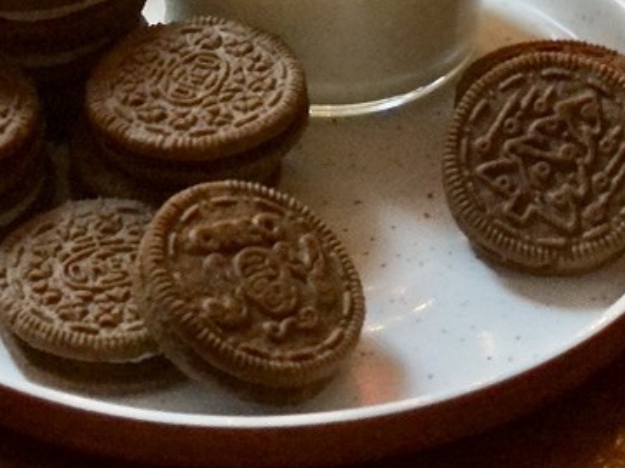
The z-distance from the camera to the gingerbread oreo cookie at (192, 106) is 42 cm.
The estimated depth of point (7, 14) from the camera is 43 cm.
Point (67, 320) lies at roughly 39 cm from the camera.
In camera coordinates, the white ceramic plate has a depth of 43 cm.
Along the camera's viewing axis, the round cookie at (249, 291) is 38 cm out.
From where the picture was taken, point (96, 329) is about 39 cm away.
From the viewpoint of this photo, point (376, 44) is 46 cm away.
